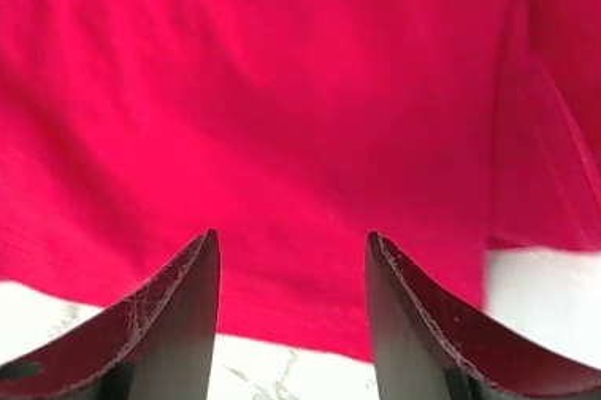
I need the approach-axis distance from the fingertips to the red t-shirt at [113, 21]. (Unit: centimeters) Leave out the unit.
8.9

From the wrist camera view, is the red t-shirt on the gripper's left side? Yes or no?
yes

